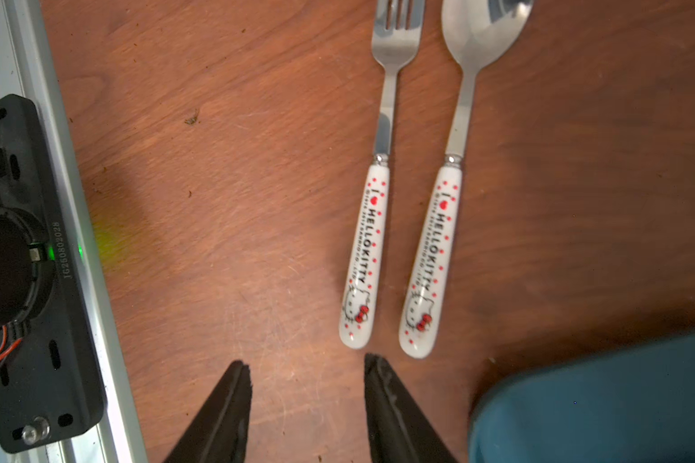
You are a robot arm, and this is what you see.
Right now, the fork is 0.154 m from the gripper tips.
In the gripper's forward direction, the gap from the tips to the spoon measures 0.095 m.
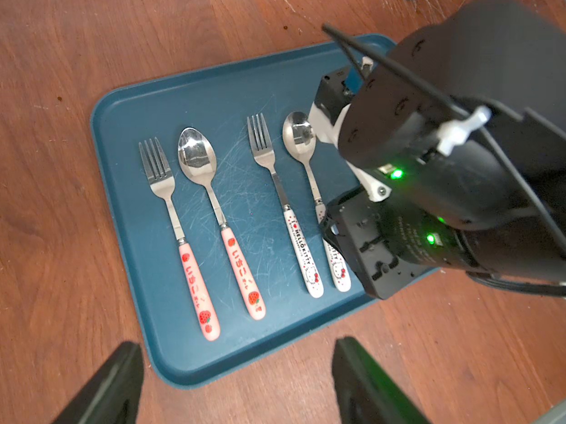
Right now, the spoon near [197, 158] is 0.216 m from the gripper tips.
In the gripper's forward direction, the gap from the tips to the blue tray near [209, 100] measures 0.270 m.
